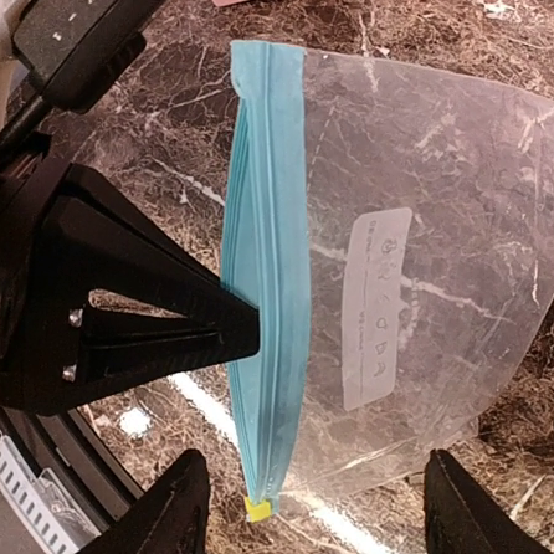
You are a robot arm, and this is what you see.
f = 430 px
- gripper pushed 0.06 metres where it points... still short of the teal zipper strip at pixel [265, 249]?
- nope
- From the wrist camera view, is the teal zipper strip at pixel [265, 249] on the gripper's left side?
- yep
- Looking through the gripper camera, what's the vertical distance between the gripper's aim line and the teal zipper strip at pixel [265, 249] in metres?
- 0.045 metres up relative to the gripper axis.
